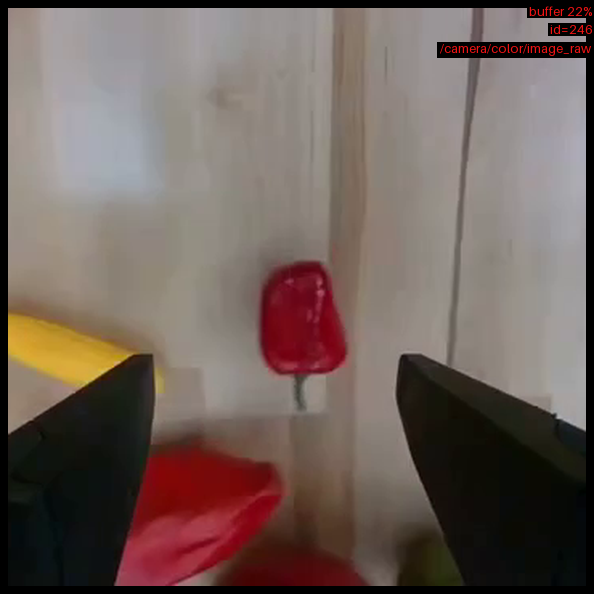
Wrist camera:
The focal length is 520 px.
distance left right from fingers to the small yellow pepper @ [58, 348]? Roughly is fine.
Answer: Left: 66mm
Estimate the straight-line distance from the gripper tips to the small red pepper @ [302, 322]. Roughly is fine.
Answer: 48mm
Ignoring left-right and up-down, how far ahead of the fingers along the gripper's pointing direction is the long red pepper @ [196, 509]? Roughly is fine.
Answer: 33mm
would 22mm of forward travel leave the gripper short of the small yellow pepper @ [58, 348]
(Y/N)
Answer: Y
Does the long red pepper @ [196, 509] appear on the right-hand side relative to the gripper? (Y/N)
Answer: N
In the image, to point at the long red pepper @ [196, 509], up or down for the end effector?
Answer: Down
